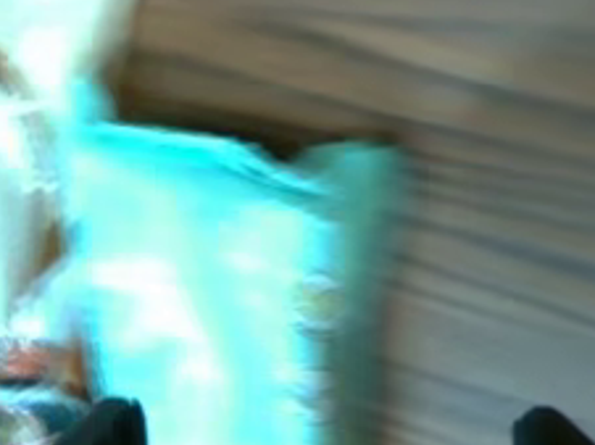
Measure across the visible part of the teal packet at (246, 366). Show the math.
Actual span ≈ 6.4 cm
Edge pixels: (96, 359), (380, 374)
Span in the image = √((380 − 96)² + (374 − 359)²) = 284 px
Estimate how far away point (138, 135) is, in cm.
17.5
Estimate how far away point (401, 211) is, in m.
0.18
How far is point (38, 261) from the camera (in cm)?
21.1
